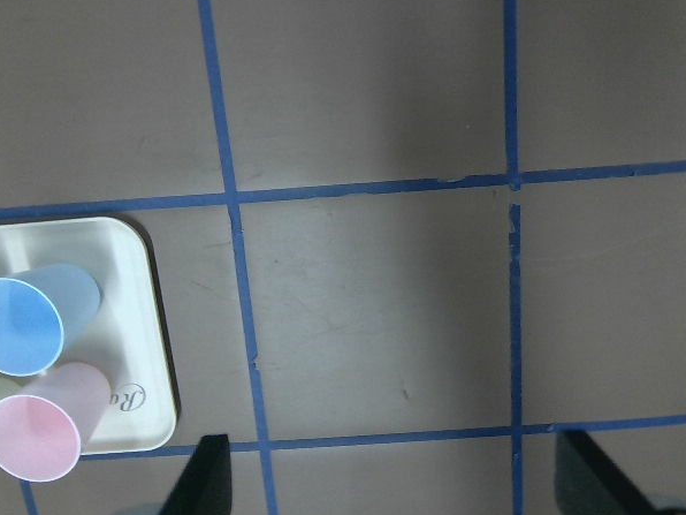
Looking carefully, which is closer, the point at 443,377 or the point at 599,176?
the point at 599,176

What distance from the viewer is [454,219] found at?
0.458m

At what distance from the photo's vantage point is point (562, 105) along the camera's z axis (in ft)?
1.422

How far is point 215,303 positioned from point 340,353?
4.77 inches

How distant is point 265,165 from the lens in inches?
17.72

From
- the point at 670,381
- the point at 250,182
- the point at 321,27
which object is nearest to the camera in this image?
the point at 321,27

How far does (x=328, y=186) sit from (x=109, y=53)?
205 mm

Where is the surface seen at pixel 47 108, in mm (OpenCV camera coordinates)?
(-244, -123, 442)

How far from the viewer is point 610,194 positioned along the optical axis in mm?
451

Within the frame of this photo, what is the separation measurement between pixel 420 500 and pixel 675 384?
0.264m

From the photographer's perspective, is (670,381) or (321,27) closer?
(321,27)

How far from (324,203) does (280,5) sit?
6.32 inches

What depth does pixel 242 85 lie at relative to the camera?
0.435 m

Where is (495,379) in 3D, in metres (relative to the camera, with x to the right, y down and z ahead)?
(0.141, 0.113, 0.494)

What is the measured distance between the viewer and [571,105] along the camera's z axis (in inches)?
17.06

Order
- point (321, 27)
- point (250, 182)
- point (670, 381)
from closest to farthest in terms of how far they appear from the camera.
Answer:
point (321, 27) < point (250, 182) < point (670, 381)

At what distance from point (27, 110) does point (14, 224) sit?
3.91 inches

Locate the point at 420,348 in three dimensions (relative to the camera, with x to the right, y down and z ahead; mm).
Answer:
(71, 83, 488)

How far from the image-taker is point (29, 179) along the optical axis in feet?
1.497

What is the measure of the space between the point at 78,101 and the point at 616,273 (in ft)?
1.576

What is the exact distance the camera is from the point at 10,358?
419 mm

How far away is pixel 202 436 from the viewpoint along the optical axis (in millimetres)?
514
